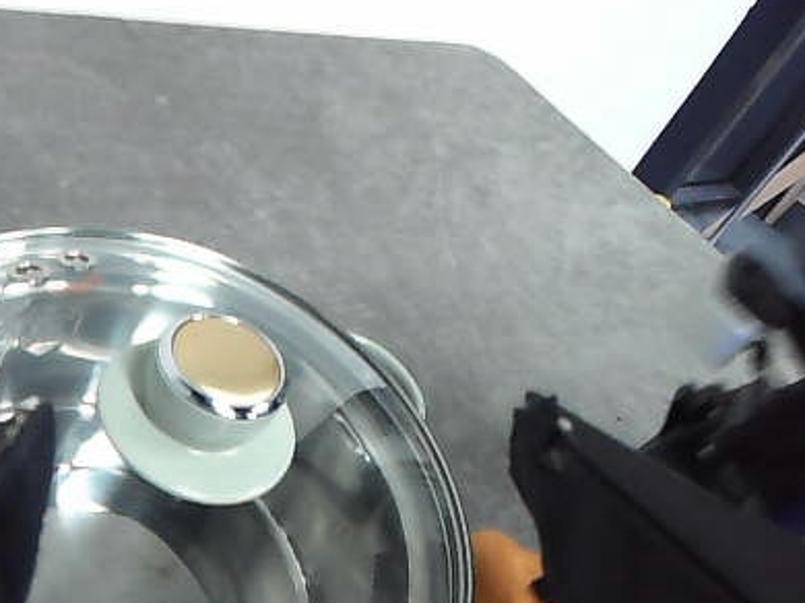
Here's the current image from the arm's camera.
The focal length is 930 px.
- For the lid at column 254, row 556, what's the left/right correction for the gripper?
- Left: 0.014m
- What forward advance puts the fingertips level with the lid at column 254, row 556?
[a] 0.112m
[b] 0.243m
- b
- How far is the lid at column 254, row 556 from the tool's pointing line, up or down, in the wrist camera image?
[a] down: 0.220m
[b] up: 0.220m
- a
